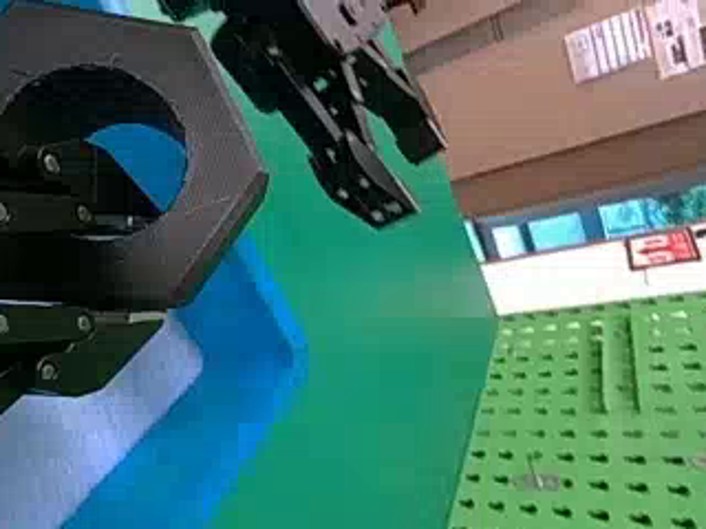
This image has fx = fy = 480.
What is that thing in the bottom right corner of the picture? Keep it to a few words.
A green board full of holes
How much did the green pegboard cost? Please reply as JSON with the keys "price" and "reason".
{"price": null, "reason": "The photo doesn't show what the pegboard cost."}
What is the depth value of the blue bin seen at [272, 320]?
0.366 m, roughly.
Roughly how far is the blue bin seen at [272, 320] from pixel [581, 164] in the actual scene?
Roughly 2.493 m in a straight line.
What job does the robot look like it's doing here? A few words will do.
Handling a dark hexagonal ring
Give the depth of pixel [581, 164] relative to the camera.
Looks like 2.453 m.
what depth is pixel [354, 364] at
Depth: 0.621 m.
